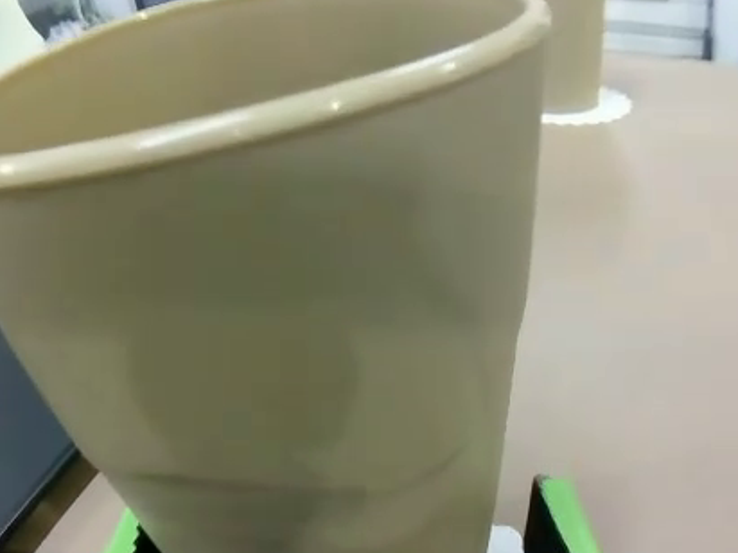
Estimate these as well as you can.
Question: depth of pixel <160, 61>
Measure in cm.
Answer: Around 10.5cm

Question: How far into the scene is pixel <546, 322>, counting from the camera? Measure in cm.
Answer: Around 26.6cm

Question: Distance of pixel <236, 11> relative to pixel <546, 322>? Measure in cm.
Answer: Around 19.7cm

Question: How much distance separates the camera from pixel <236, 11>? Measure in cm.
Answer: Around 10.8cm

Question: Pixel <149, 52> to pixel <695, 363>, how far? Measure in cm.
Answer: Around 22.1cm

